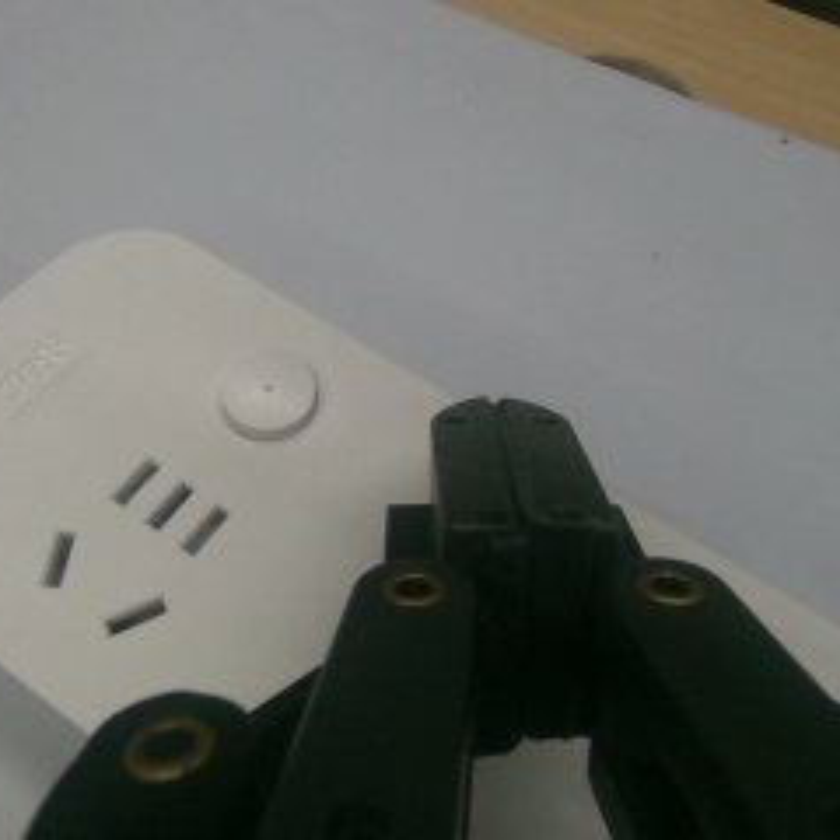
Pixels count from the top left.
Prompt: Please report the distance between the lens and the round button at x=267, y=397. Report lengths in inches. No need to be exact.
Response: 4 in.

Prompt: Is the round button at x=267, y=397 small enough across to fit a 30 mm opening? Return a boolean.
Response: True

